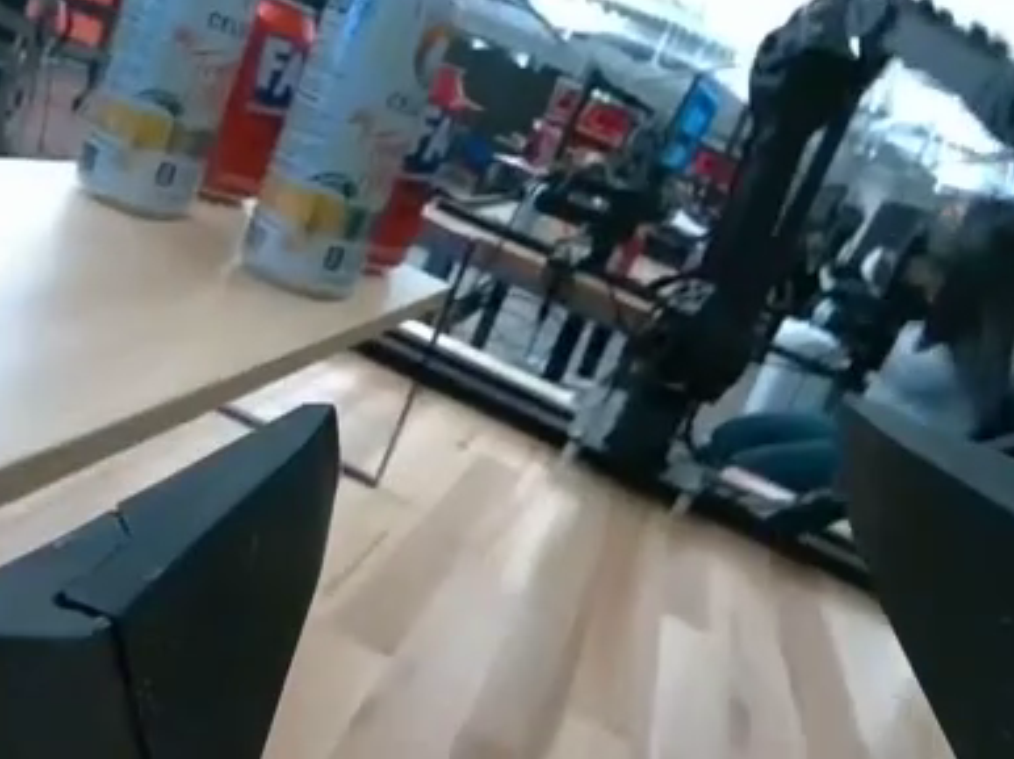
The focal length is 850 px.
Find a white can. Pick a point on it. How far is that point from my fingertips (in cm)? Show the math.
Where the fingertips would meet: pixel (597, 444), depth ≈ 11.0 cm
White can: pixel (350, 132), depth ≈ 37.7 cm
Forward = object depth - fingertip depth = 37.7 - 11.0 = 26.7 cm
Right of the fingertips ≈ -8.4 cm
Down from the fingertips ≈ -9.1 cm
Distance = sqrt(forward^2 + right^2 + down^2) = sqrt(26.7^2 + (-8.4)^2 + (-9.1)^2) = 29.4 cm
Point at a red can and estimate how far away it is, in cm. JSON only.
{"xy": [282, 30], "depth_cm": 47.4}
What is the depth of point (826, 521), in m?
0.752
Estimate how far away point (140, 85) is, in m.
0.392
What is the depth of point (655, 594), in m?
0.578
